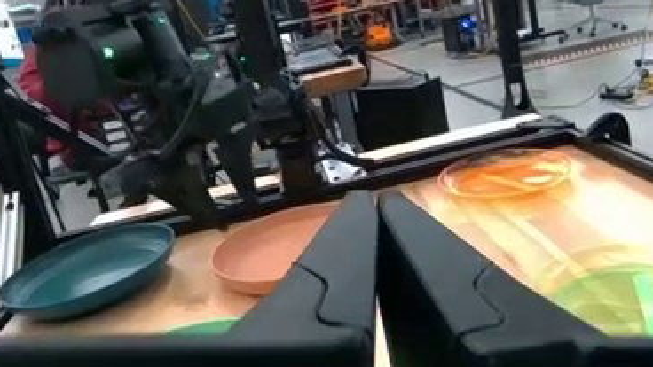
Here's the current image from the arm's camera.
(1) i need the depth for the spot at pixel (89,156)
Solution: 762 mm
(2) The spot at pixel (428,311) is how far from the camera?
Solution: 72 mm
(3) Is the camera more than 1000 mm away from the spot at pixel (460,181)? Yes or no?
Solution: no
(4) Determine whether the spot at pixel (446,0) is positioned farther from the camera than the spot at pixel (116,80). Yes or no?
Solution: yes
